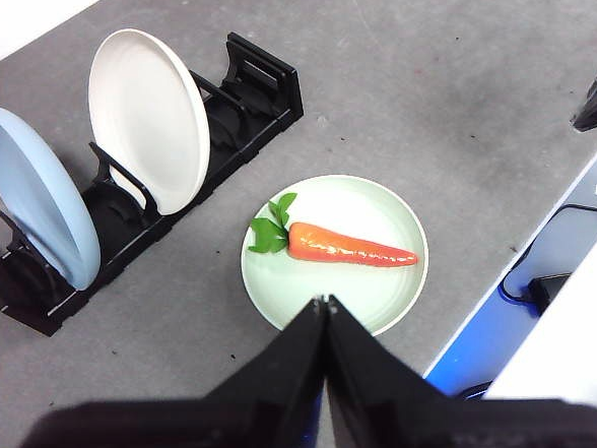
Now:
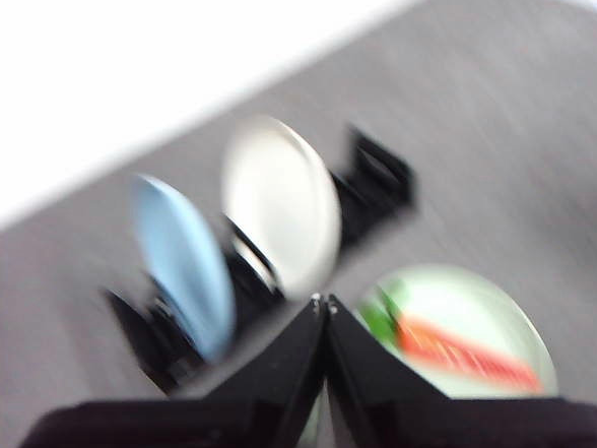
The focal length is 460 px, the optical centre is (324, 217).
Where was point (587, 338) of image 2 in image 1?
[469, 229]
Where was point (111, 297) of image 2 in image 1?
out of view
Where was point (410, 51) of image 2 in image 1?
out of view
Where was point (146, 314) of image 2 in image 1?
[7, 256]
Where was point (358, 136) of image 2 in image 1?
[235, 36]
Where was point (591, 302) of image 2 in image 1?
[473, 194]
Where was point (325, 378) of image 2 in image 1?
on the gripper
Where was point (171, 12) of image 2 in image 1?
out of view
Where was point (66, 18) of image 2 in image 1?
out of view
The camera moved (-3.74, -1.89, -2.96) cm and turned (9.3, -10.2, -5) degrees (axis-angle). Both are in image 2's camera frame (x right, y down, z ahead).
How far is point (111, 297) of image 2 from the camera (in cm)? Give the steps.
Same point in image 1: out of view, so can't triangulate
Depth by eye ≈ 55.2 cm
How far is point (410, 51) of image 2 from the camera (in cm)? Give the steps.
Same point in image 1: out of view, so can't triangulate
Depth by eye ≈ 91.3 cm
